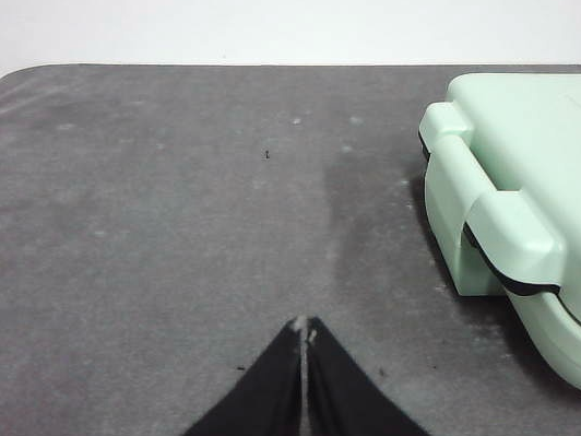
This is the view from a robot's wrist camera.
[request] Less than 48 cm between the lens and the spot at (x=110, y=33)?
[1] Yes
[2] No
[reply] 2
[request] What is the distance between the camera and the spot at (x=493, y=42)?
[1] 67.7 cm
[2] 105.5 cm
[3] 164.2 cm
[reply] 1
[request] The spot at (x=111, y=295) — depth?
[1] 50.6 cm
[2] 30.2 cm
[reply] 2
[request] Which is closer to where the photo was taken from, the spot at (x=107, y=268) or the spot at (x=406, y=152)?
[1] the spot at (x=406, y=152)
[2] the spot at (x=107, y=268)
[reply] 2
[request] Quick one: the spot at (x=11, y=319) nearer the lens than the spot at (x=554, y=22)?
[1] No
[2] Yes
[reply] 2
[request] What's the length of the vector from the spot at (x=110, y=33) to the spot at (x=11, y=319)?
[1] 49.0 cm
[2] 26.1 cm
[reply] 1
